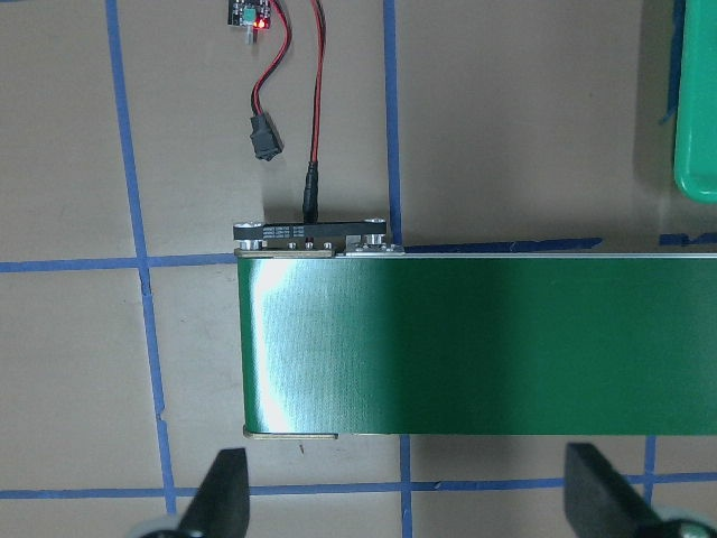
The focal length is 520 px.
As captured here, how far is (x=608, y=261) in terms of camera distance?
40.3 centimetres

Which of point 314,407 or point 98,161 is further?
point 98,161

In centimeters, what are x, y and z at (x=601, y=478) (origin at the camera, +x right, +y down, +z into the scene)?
(5.7, 4.9, 12.3)

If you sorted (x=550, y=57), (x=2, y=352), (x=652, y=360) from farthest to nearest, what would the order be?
(x=2, y=352)
(x=550, y=57)
(x=652, y=360)

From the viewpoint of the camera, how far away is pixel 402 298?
16.33 inches

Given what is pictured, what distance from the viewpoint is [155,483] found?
0.531 meters

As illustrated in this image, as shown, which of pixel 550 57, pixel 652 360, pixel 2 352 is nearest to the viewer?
pixel 652 360

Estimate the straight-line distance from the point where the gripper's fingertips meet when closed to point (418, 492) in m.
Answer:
0.403

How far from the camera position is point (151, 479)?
530 millimetres

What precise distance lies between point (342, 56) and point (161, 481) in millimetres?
450

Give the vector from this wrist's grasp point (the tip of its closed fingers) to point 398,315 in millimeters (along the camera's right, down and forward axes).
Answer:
(17, -22, 257)

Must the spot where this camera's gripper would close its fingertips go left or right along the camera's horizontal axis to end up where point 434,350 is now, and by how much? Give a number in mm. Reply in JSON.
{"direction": "right", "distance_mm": 46}

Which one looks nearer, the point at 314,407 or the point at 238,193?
the point at 314,407

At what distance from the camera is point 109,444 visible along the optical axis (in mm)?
525

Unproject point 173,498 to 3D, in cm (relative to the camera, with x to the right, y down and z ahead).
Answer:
(-19.3, 23.3, 53.2)

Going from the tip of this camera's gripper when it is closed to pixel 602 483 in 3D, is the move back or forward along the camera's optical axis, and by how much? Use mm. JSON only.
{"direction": "back", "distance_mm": 39}

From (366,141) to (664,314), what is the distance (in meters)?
0.284

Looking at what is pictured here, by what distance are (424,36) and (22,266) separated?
42.8 centimetres

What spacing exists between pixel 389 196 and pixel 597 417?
0.841ft

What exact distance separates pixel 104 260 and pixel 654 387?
496 mm

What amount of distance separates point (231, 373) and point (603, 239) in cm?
37.3

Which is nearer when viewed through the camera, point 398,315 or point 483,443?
point 398,315

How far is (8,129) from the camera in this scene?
0.471 m

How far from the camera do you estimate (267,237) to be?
1.356 feet

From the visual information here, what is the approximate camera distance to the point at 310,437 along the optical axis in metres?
0.437

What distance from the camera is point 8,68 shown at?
1.514ft

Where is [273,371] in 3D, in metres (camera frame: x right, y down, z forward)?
(-0.072, 0.083, 0.428)
